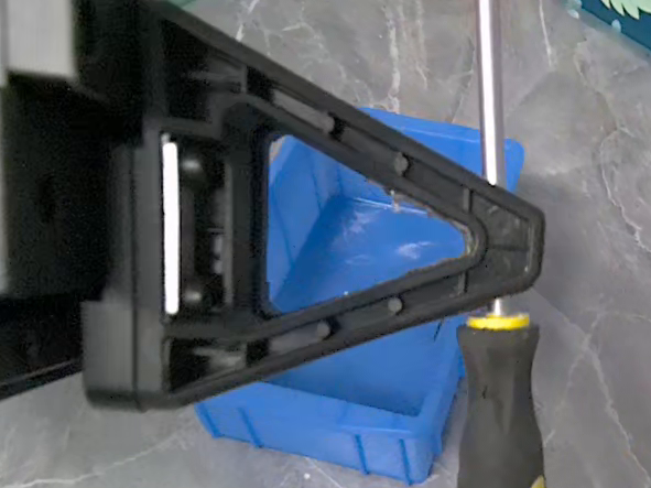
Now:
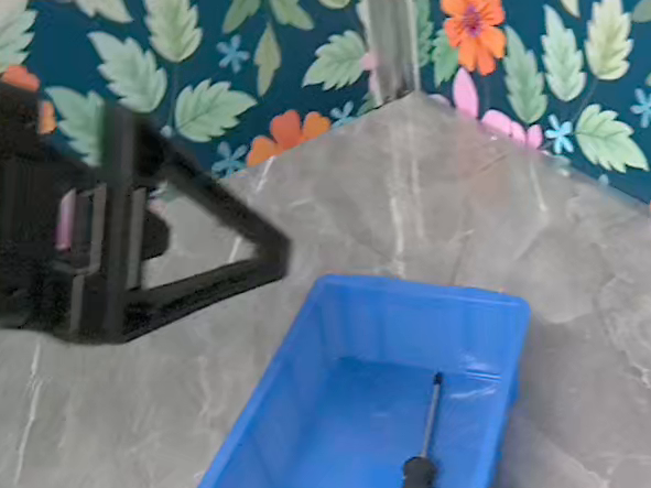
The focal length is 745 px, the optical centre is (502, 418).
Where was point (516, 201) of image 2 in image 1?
[521, 41]
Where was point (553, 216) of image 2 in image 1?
[559, 61]
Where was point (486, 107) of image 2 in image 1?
out of view
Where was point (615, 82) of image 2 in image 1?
out of view
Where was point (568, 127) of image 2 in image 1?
out of view
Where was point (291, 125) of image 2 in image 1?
out of view
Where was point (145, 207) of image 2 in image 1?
moved
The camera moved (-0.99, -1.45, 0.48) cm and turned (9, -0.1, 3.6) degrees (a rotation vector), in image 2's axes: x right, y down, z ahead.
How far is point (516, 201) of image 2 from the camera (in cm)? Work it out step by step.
Same point in image 1: (521, 41)
Lens distortion: small, but non-square pixels can throw off triangulation
Depth by eye ≈ 62.1 cm
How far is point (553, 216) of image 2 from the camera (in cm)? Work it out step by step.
Same point in image 1: (559, 61)
Lens distortion: small, but non-square pixels can throw off triangulation
Depth by eye ≈ 60.3 cm
